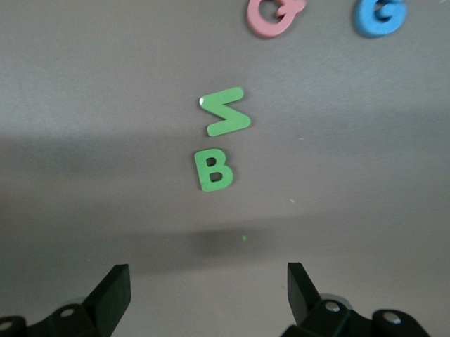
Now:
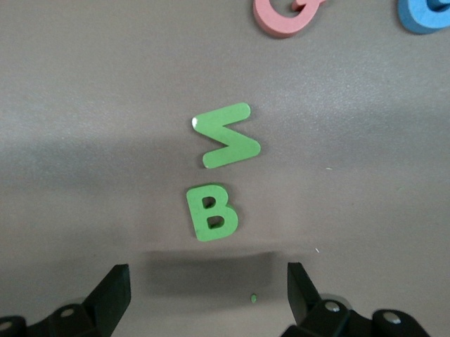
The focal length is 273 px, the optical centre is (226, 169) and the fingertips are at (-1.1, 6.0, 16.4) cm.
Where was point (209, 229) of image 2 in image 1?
[211, 182]
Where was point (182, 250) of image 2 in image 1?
[190, 200]
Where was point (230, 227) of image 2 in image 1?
[227, 181]
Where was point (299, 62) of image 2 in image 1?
[280, 57]
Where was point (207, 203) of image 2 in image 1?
[210, 162]
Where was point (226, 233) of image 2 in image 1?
[224, 185]
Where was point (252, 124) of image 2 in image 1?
[244, 104]
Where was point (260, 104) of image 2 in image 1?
[251, 89]
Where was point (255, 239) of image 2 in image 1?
[246, 192]
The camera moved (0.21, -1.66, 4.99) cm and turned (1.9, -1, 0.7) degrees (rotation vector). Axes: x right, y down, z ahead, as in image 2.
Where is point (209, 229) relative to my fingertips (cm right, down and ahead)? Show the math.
Match in image 1: (211, 182)
Lens distortion: small
Corrected for the turn = (211, 182) rotated by (-1.9, 1, -0.7) degrees = (216, 191)
Disparity in y = 191 − 229 = -38 px
Pixels from centre = 191 − 169 = 22 px
Depth = (focal length × move down − pixels from centre × move ahead) ÷ disparity = (273 × (-1.66) − 22 × 4.99) ÷ (-38) = (-453.18 − 109.78) ÷ (-38) = -562.96 ÷ (-38) = 14.8 cm
Right of the camera = (x − centre x) × depth ÷ focal length = (209 − 226) × 14.8 ÷ 273 = -0.9 cm
Down from the camera = (y − centre y) × depth ÷ focal length = (229 − 169) × 14.8 ÷ 273 = 3.3 cm
Offset = (right, down, depth) − fingertips = (-0.9, 3.3, 14.8) − (-1.1, 6.0, 16.4) = (0.2, -2.7, -1.6) cm
Is that point where the fingertips would close? no
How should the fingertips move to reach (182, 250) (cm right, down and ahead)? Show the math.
Match in image 1: (190, 200)
Lens distortion: small
Corrected for the turn = (190, 200) rotated by (-1.9, 1, -0.7) degrees = (195, 210)
Disparity in y = 210 − 250 = -40 px
Pixels from centre = 210 − 169 = 41 px
Depth = (focal length × move down − pixels from centre × move ahead) ÷ disparity = (273 × (-1.66) − 41 × 4.99) ÷ (-40) = (-453.18 − 204.59) ÷ (-40) = -657.77 ÷ (-40) = 16.4 cm
Right of the camera = (x − centre x) × depth ÷ focal length = (182 − 226) × 16.4 ÷ 273 = -2.6 cm
Down from the camera = (y − centre y) × depth ÷ focal length = (250 − 169) × 16.4 ÷ 273 = 4.9 cm
Offset = (right, down, depth) − fingertips = (-2.6, 4.9, 16.4) − (-1.1, 6.0, 16.4) = (-1.5, -1.1, 0.0) cm
Is that point where the fingertips would close? maybe
